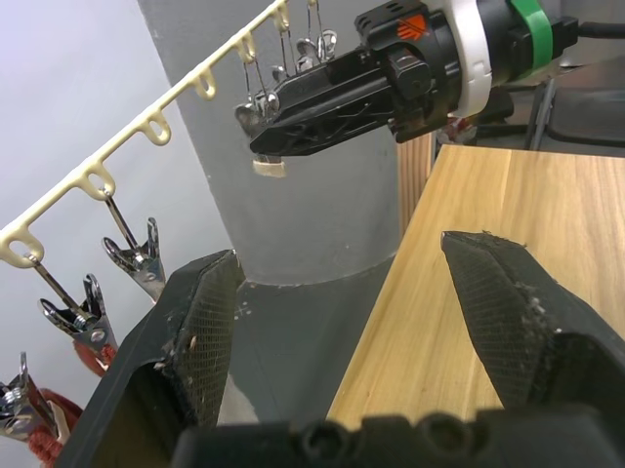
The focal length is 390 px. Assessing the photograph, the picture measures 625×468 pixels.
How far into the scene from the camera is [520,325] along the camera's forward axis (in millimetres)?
69

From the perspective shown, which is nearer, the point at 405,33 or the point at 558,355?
the point at 558,355

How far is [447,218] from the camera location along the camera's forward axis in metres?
0.450

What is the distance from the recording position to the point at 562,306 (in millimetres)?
65

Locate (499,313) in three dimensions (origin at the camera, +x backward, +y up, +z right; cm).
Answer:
(-7.6, -1.6, 3.7)

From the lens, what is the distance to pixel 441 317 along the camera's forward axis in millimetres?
353

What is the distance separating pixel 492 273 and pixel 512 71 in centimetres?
14.4

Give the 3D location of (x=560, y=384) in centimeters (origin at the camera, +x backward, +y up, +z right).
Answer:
(-6.5, -2.6, 4.2)

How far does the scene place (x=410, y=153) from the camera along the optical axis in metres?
0.537

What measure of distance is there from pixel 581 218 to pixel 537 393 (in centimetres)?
43.9

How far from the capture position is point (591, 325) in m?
0.062

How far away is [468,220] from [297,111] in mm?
329

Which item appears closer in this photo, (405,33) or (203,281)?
(203,281)

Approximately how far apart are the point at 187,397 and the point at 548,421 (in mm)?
55

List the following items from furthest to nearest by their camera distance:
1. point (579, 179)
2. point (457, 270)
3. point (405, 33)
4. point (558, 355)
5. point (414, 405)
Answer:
1. point (579, 179)
2. point (414, 405)
3. point (405, 33)
4. point (457, 270)
5. point (558, 355)

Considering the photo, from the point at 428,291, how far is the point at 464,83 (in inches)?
9.44

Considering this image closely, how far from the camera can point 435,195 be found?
48.9 cm

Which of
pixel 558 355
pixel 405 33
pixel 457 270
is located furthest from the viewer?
pixel 405 33

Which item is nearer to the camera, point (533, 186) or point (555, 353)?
point (555, 353)

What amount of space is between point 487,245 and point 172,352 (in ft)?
0.223

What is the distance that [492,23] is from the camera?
0.553 feet

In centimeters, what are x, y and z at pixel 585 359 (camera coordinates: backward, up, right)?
(-6.1, -2.0, 4.3)

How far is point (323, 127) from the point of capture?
7.00 inches
